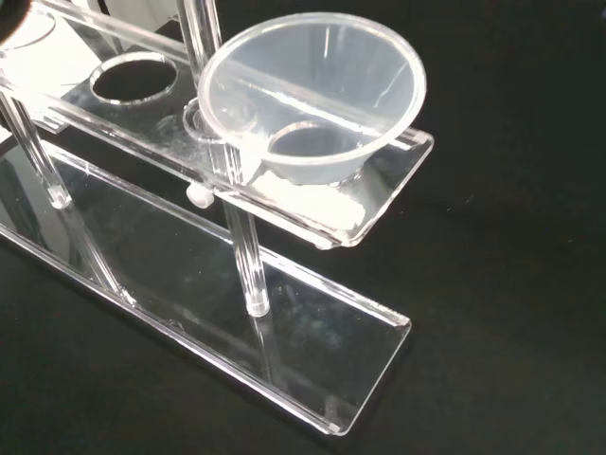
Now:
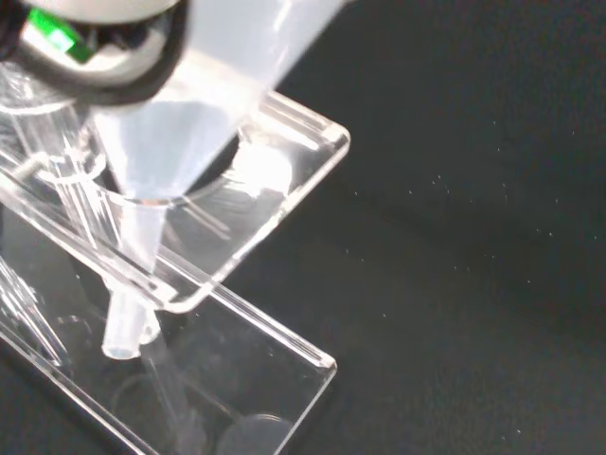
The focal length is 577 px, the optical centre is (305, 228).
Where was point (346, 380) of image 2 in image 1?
[419, 336]
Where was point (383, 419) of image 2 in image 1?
[452, 363]
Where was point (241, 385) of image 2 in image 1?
[338, 342]
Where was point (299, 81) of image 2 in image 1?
hidden
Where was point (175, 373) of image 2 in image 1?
[285, 336]
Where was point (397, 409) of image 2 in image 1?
[462, 355]
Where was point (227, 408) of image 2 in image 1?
[329, 359]
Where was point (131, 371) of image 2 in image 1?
[251, 336]
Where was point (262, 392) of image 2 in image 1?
[354, 347]
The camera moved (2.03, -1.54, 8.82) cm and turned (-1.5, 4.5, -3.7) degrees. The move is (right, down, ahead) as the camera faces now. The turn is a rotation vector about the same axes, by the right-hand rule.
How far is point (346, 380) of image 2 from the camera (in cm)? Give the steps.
In image 1: (419, 336)
Lens distortion: small
Without the rotation = (419, 336) rotated by (1.5, -4.5, 3.7) degrees = (366, 325)
Shift in y = 325 − 380 = -55 px
Pixels from centre = 325 − 228 = 97 px
Depth = (focal length × move down − pixels from centre × move ahead) ÷ shift = (577 × (-1.54) − 97 × 8.82) ÷ (-55) = (-888.58 − 855.54) ÷ (-55) = -1744.12 ÷ (-55) = 31.7 cm
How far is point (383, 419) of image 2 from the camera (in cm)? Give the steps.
In image 1: (452, 363)
Lens distortion: small
Without the rotation = (452, 363) rotated by (1.5, -4.5, 3.7) degrees = (396, 353)
Shift in y = 353 − 419 = -66 px
Pixels from centre = 353 − 228 = 125 px
Depth = (focal length × move down − pixels from centre × move ahead) ÷ shift = (577 × (-1.54) − 125 × 8.82) ÷ (-66) = (-888.58 − 1102.5) ÷ (-66) = -1991.08 ÷ (-66) = 30.2 cm
